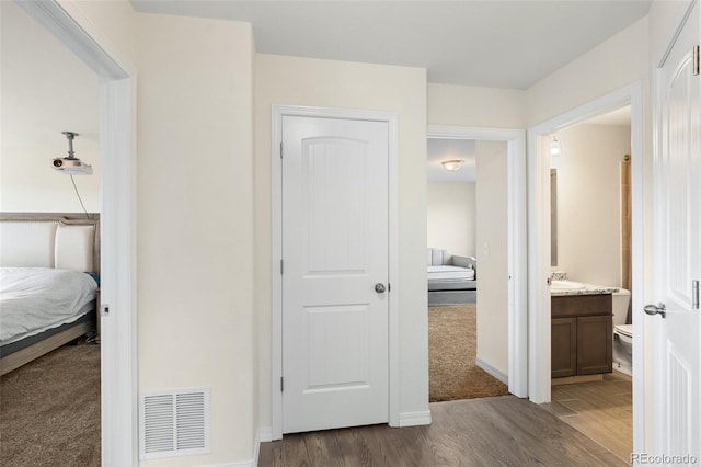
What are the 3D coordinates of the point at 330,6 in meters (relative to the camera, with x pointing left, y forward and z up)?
(0.10, 1.88, 1.13)

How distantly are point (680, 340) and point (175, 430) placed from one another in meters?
2.30

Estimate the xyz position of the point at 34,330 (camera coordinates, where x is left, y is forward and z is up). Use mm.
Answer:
(2490, 2992, -764)

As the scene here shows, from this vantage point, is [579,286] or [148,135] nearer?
[148,135]

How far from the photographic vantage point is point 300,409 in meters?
2.45

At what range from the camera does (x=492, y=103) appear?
2.99 metres

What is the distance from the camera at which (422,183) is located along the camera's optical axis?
102 inches

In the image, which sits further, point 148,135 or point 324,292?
point 324,292

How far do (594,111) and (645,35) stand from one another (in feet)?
1.53

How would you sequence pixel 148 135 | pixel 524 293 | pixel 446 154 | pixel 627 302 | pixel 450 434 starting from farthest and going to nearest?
pixel 446 154 → pixel 627 302 → pixel 524 293 → pixel 450 434 → pixel 148 135

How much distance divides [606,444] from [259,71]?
10.3 ft

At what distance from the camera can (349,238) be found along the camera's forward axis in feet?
8.24

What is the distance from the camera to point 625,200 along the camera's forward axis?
3.88m

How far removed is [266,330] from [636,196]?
2.25 metres

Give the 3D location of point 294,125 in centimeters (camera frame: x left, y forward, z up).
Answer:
(36, 244, 69)

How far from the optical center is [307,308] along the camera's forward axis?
8.10 ft

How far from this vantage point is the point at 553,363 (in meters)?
3.14

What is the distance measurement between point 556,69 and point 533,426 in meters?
2.45

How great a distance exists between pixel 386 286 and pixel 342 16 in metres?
1.62

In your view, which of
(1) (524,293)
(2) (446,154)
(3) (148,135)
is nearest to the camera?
(3) (148,135)

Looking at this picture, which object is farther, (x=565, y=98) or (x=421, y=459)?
(x=565, y=98)

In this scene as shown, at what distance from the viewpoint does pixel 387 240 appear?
2561mm

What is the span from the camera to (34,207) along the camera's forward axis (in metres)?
2.76
